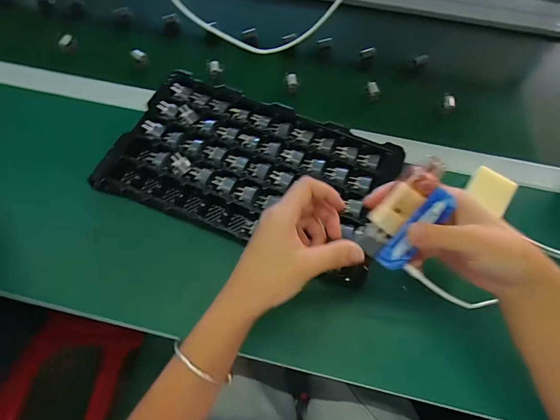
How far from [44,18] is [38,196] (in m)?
0.35

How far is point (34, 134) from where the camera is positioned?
19.28 inches

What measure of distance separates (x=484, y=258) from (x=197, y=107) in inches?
15.95

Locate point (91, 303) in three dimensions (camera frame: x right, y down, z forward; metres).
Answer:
(-0.294, 0.146, 0.530)

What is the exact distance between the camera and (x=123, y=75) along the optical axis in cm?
57.0

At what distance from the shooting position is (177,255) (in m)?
0.65

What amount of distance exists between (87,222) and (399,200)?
19.14 inches

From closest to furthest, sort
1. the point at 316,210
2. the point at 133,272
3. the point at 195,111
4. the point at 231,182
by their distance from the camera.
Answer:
1. the point at 316,210
2. the point at 231,182
3. the point at 195,111
4. the point at 133,272

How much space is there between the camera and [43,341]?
64.9cm

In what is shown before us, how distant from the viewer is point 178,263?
0.65 meters

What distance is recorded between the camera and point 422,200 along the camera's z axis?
0.913 ft

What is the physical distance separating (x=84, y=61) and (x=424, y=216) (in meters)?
0.59

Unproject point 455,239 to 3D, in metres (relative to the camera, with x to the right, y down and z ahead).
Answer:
(0.139, 0.024, 0.269)

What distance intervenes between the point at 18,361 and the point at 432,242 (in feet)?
2.38

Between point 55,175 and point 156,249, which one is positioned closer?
point 55,175

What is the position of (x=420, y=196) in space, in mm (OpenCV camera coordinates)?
(116, -11, 278)

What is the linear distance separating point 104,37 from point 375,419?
0.74 meters

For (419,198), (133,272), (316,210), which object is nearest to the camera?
(419,198)

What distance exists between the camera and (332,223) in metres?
0.34

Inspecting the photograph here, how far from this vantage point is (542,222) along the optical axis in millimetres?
471

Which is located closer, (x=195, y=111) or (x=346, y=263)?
(x=346, y=263)

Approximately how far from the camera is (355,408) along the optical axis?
0.48 meters
